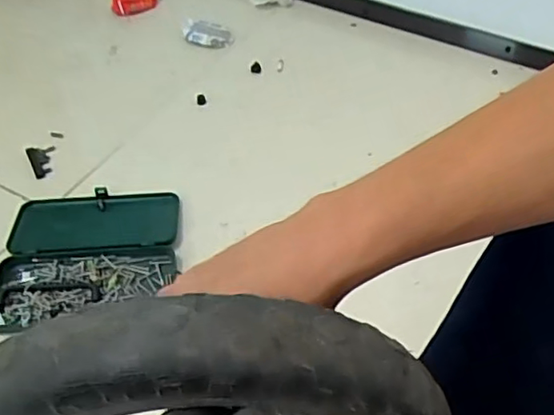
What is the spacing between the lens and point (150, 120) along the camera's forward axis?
3.636 feet

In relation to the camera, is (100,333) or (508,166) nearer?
(100,333)

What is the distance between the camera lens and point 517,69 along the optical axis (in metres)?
1.216

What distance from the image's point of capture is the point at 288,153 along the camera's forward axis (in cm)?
107.2

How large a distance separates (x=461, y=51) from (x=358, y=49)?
215mm

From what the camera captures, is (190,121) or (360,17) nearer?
(190,121)

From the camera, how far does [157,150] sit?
1.040m

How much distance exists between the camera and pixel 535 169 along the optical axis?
0.901 ft

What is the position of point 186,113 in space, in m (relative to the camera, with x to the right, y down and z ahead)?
(-0.167, -0.174, 1.119)

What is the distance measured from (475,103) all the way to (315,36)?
1.190ft

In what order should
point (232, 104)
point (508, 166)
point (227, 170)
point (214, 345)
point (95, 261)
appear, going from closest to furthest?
point (214, 345), point (508, 166), point (95, 261), point (227, 170), point (232, 104)

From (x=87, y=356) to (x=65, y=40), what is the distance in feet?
3.638

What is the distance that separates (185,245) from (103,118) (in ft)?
1.127

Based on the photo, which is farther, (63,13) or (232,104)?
(63,13)

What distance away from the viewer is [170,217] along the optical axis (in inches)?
38.04

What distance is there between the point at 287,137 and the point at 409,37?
0.378 m

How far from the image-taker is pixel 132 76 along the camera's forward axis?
46.18 inches

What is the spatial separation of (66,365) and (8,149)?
900 mm

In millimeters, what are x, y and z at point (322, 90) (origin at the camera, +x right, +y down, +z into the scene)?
(90, -231, 1190)

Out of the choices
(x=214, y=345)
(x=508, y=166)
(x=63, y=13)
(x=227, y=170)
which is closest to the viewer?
(x=214, y=345)

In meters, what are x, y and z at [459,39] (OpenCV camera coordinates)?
(0.382, -0.351, 1.240)

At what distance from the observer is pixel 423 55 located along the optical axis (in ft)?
4.012

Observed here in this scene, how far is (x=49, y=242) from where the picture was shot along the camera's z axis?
2.934ft
